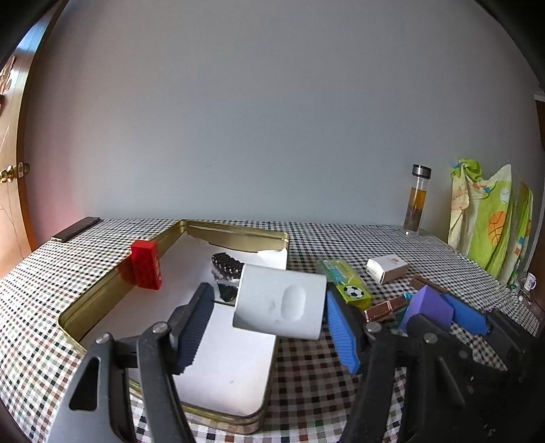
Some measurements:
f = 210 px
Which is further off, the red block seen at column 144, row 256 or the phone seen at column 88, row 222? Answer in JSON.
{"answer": "phone"}
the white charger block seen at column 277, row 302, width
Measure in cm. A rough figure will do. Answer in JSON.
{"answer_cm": 4}
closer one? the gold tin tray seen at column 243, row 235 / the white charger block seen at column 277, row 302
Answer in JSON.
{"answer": "white charger block"}
